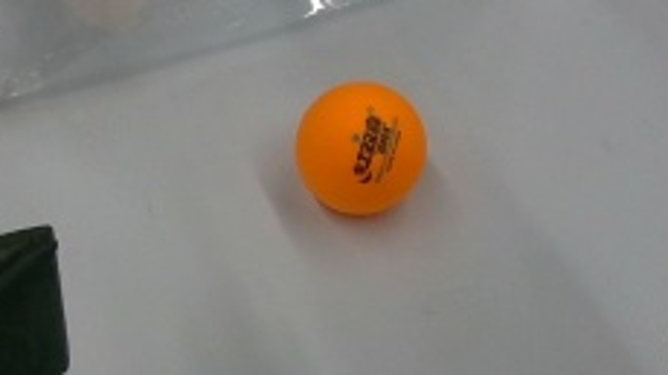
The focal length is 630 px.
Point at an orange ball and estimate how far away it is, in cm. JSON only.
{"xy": [361, 138], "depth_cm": 17.5}
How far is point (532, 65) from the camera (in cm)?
24.1
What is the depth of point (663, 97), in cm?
23.7
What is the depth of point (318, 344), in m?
0.180
